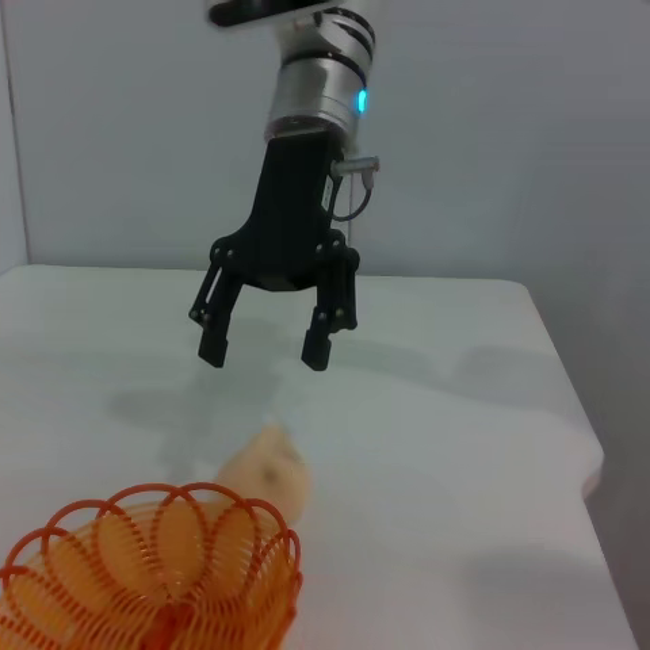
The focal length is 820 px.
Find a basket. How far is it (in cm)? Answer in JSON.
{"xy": [192, 565], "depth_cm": 42.5}
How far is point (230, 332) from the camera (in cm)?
77.2
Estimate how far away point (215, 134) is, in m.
0.880
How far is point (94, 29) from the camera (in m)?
0.861
